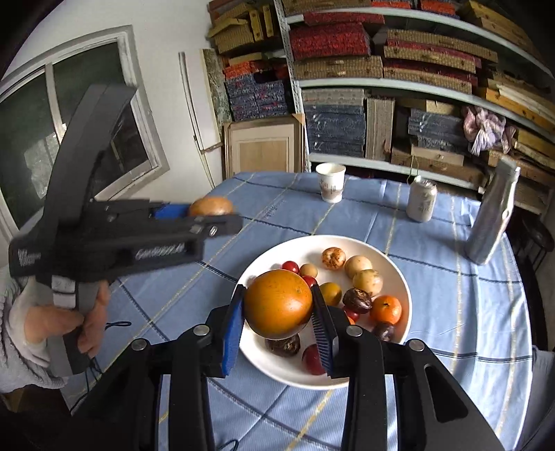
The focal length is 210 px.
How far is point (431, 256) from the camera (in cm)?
33.2
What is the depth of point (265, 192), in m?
0.617
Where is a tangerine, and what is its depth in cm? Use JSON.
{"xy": [385, 309], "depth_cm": 23.4}
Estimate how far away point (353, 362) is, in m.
0.062
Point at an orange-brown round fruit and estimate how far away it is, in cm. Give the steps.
Location: (279, 304)
Opposite edges: (244, 304), (312, 304)
Size in the image = 312 - 244 = 68 px
True size: about 3.4 cm
Distance from the camera = focal length * true size / size in the image = 210 * 3.4 / 68 = 10.5 cm
